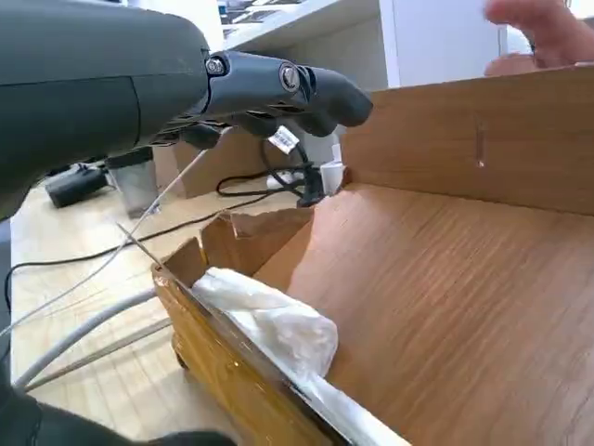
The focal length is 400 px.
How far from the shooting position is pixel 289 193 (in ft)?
2.028

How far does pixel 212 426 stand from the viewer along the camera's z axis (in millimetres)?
195

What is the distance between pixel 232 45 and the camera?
64.0 centimetres

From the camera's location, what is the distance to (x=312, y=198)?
38.3 cm

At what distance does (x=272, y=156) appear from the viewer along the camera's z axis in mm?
797

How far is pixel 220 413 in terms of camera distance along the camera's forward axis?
0.661 feet

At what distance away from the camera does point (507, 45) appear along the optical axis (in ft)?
1.574

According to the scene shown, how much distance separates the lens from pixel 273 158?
2.617ft
